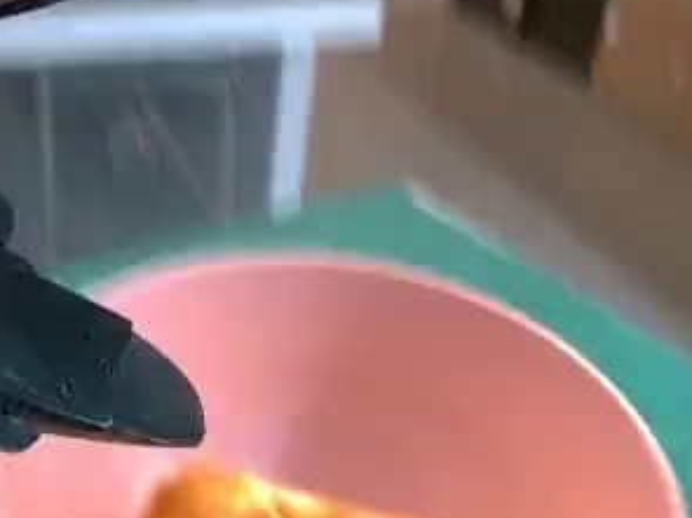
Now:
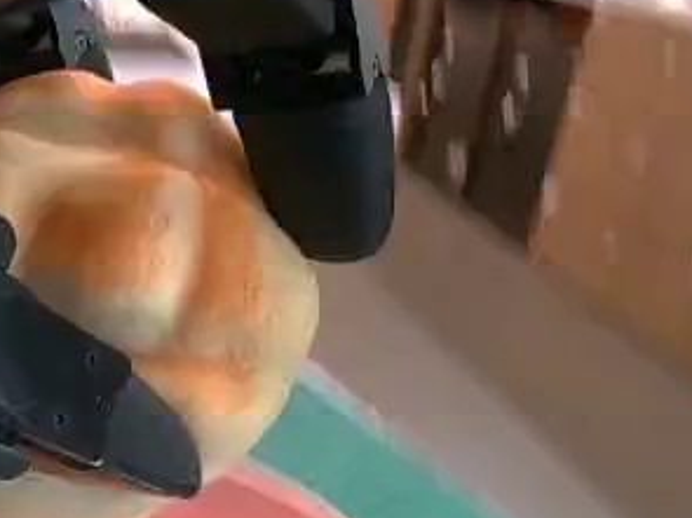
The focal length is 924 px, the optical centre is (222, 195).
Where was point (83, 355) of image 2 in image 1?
on the gripper
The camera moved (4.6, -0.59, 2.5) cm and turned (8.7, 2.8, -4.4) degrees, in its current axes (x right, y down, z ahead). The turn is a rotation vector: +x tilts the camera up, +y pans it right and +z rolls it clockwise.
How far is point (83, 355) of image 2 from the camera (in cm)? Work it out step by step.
Match in image 1: it moves with the camera, so can't triangulate
Depth ≈ 11.7 cm
